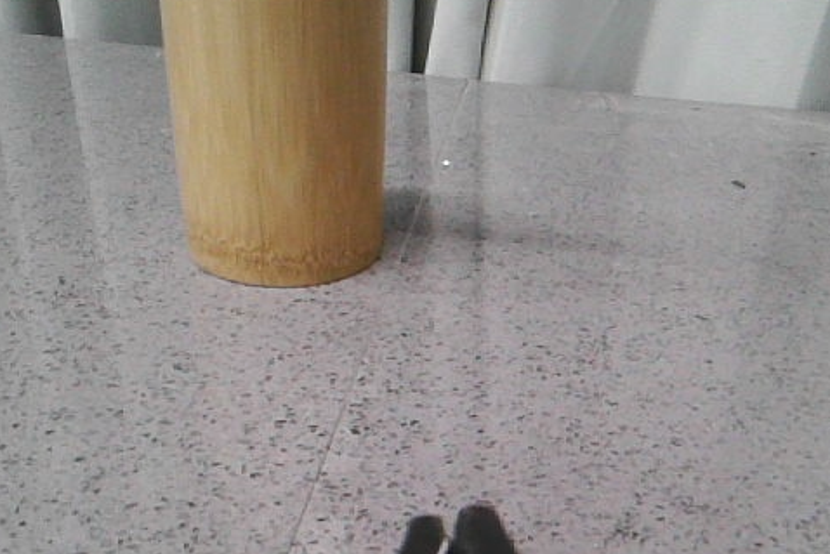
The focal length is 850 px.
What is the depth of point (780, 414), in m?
0.271
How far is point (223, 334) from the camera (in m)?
0.294
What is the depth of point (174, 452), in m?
0.237
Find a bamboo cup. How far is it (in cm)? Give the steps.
Location: (273, 28)
Edge pixels: (174, 116), (382, 116)
Size in the image = 382 − 174 = 208 px
Actual size ≈ 7.4 cm
Depth = focal length × actual size / size in the image = 850 × 7.4 / 208 = 30.2 cm
